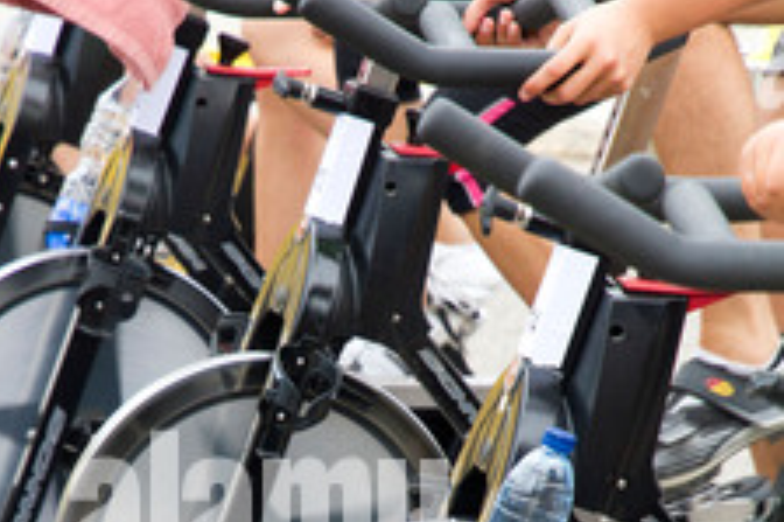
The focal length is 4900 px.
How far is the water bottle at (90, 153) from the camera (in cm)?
804.7
